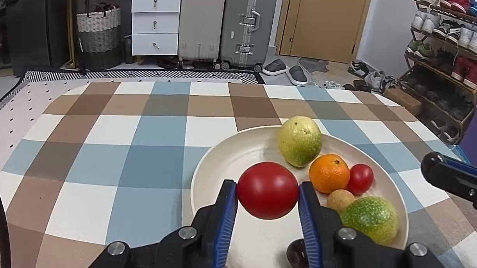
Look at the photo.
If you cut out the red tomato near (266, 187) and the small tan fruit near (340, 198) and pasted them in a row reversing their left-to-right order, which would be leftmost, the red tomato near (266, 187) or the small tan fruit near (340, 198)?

the small tan fruit

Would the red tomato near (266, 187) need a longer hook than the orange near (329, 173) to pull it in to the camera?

no

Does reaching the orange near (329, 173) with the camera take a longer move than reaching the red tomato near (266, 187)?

yes

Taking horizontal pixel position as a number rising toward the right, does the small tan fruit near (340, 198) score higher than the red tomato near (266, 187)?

yes

